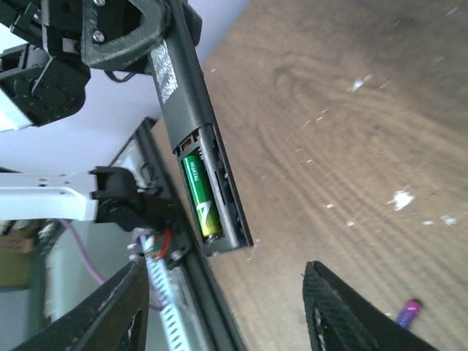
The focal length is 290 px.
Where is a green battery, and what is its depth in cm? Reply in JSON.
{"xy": [199, 183], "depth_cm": 14.6}
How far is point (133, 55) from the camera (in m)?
0.173
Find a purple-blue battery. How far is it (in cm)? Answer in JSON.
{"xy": [413, 306], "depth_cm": 25.7}
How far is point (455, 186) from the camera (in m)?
0.270
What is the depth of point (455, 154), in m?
0.277
